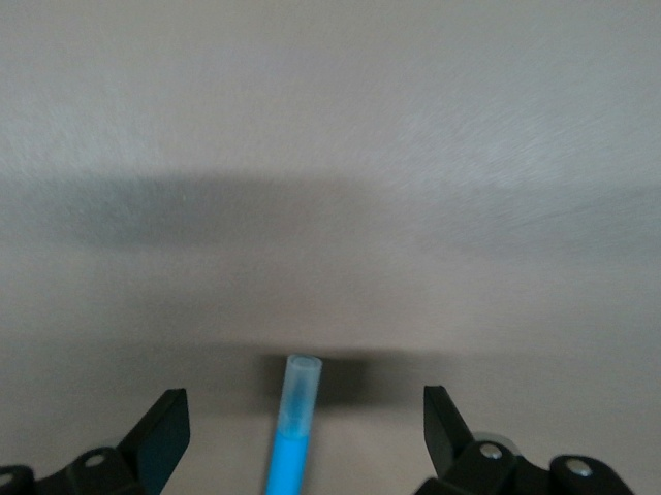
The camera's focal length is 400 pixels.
Query: What depth does the camera see the surface at (x=549, y=425) at?
Result: 187 millimeters
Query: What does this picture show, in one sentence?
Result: It shows a slim blue object with a see-through tip between the black jaws of a gripper, against a plain grey surface.
Query: Say whether the surface at (x=144, y=232) is located less than 80 millimeters from the camera that shot this.
Result: no
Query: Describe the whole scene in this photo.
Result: A bright blue tube-like object with a paler, translucent end sits between two black gripper fingers at the bottom of the view. Behind it is a plain, greyish surface with soft shadows and faint reflections. Nothing else is resting on the surface.
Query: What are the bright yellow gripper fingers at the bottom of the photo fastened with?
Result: The fingers are black, not yellow; they have silver-coloured screws or bolts.
